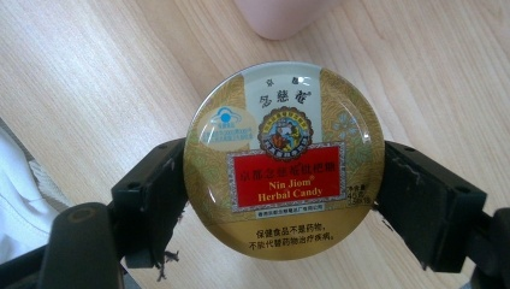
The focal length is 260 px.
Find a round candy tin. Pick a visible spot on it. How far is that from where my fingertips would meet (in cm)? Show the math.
Where the fingertips would meet: at (275, 164), depth ~ 11.2 cm
Round candy tin: at (284, 151), depth ~ 8.1 cm
Ahead = object depth - fingertip depth = 8.1 - 11.2 = -3.1 cm
Right of the fingertips ~ 0.0 cm
Down from the fingertips ~ -0.6 cm
Distance = sqrt(ahead**2 + right**2 + down**2) = sqrt((-3.1)**2 + 0.0**2 + (-0.6)**2) = 3.2 cm
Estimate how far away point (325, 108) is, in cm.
7.9
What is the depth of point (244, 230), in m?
0.085
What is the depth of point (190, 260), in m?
0.200
